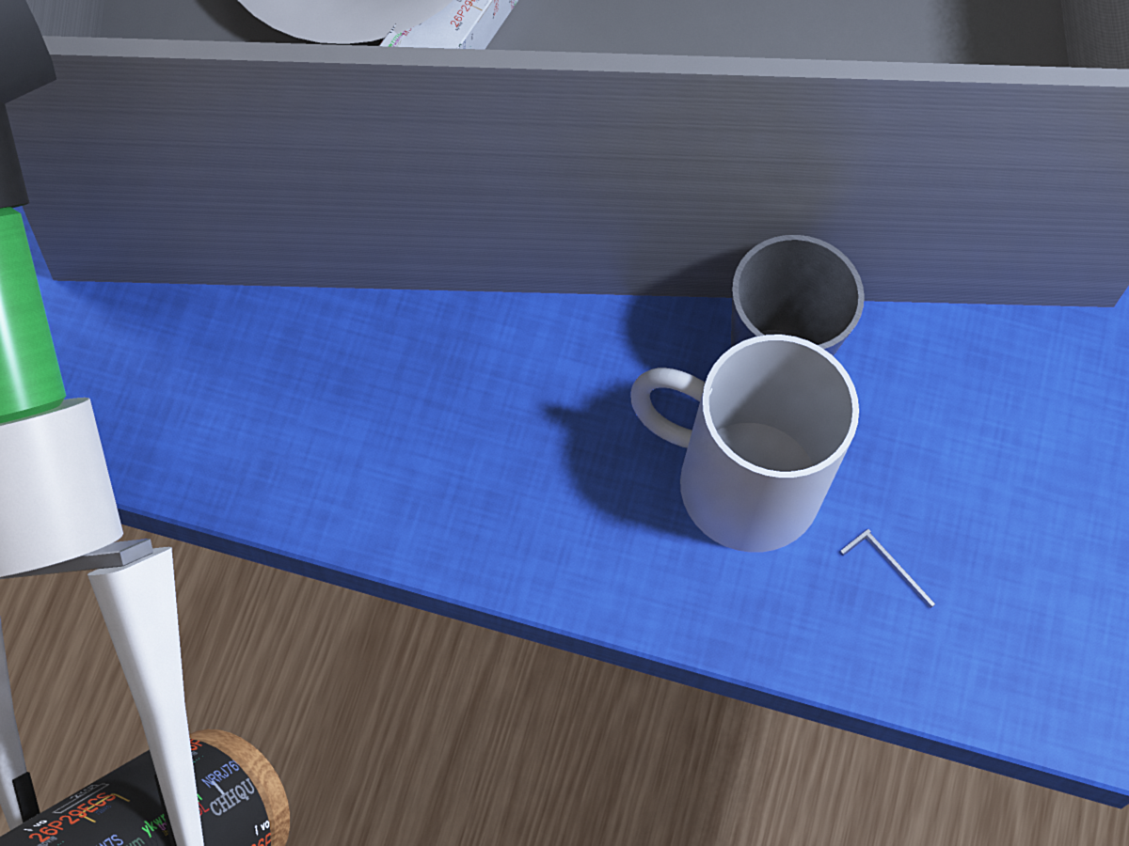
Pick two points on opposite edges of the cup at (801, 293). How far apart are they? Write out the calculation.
True span ≈ 6.8 cm
Opposite edges: (733, 288), (862, 299)
Span in the image = √((862 − 733)² + (299 − 288)²) = 129 px
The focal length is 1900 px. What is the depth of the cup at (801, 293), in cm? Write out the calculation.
Depth = focal length × true span / span in the image = 1900 × 6.8 / 129 = 100.2 cm
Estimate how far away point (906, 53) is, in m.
1.15
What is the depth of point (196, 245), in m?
1.02
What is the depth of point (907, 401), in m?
1.06
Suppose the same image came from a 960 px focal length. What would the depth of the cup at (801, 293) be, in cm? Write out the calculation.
Depth = focal length × true span / span in the image = 960 × 6.8 / 129 = 50.6 cm
